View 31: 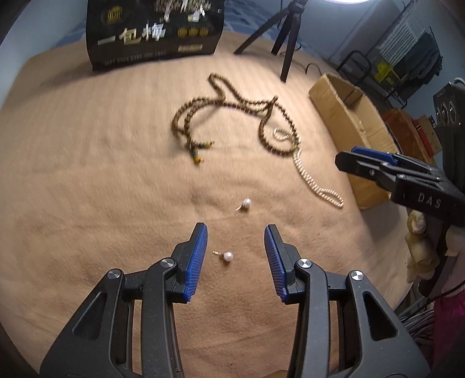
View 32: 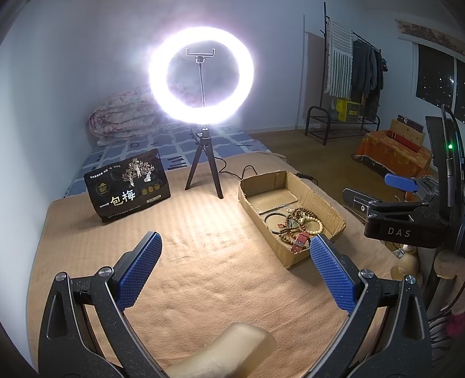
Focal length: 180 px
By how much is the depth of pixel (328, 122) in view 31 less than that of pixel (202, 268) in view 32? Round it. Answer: 7 centimeters
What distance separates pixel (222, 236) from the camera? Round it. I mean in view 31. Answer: 17 centimeters
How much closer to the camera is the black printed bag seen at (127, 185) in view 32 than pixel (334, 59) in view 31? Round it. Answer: 107 centimeters
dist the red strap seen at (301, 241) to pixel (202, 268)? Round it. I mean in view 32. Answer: 21 centimeters
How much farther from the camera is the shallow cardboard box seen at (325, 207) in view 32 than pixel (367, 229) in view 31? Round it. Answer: 18 centimeters
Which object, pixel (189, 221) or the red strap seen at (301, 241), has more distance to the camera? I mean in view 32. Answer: pixel (189, 221)
